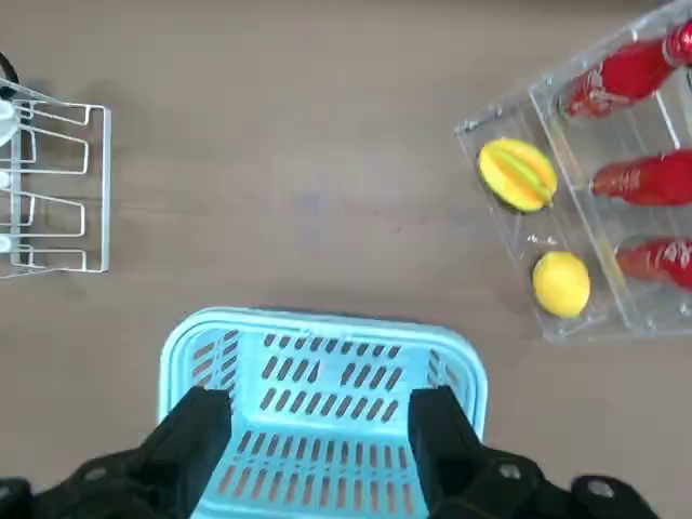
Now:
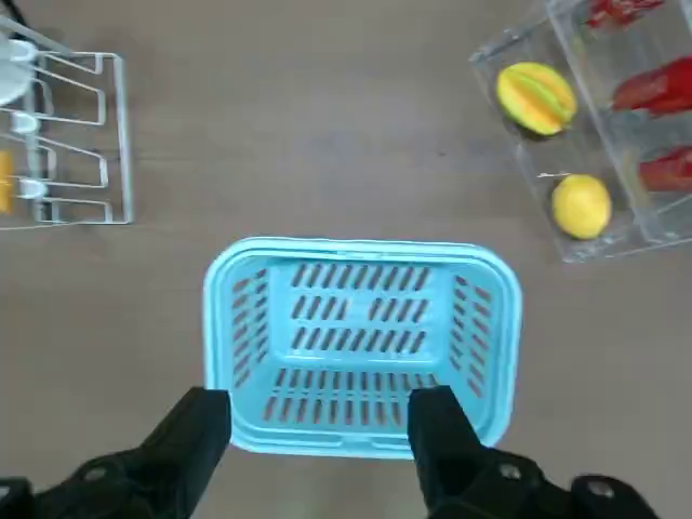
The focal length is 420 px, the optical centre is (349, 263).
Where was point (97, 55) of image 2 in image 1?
[86, 107]
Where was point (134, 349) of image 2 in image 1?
[99, 400]
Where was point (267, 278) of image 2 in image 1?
[238, 337]
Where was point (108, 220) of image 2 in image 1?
[84, 267]
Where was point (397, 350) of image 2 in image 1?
[368, 419]
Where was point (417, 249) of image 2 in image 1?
[383, 331]
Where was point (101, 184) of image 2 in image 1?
[79, 232]
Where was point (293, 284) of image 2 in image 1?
[266, 344]
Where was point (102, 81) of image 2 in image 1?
[88, 132]
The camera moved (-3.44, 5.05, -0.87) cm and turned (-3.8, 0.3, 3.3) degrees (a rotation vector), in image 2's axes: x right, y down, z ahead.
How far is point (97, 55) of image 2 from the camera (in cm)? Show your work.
Match in image 1: (86, 107)
Lens distortion: small
Without the rotation = (86, 107) rotated by (3.8, -0.3, -3.3) degrees = (66, 90)
Parallax in y = 90 − 55 = 35 px
Pixels from centre = 90 − 263 = -173 px
Depth = (focal length × move down − pixels from centre × move ahead) ÷ parallax = (420 × 5.05 − (-173) × (-0.87)) ÷ 35 = (2121 − 150.51) ÷ 35 = 1970.49 ÷ 35 = 56.3 cm
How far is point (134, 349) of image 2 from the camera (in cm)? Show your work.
Match in image 1: (99, 400)
Lens distortion: small
Without the rotation = (99, 400) rotated by (3.8, -0.3, -3.3) degrees = (108, 384)
Parallax in y = 384 − 349 = 35 px
Pixels from centre = 384 − 263 = 121 px
Depth = (focal length × move down − pixels from centre × move ahead) ÷ parallax = (420 × 5.05 − 121 × (-0.87)) ÷ 35 = (2121 − (-105.27)) ÷ 35 = 2226.27 ÷ 35 = 63.6 cm
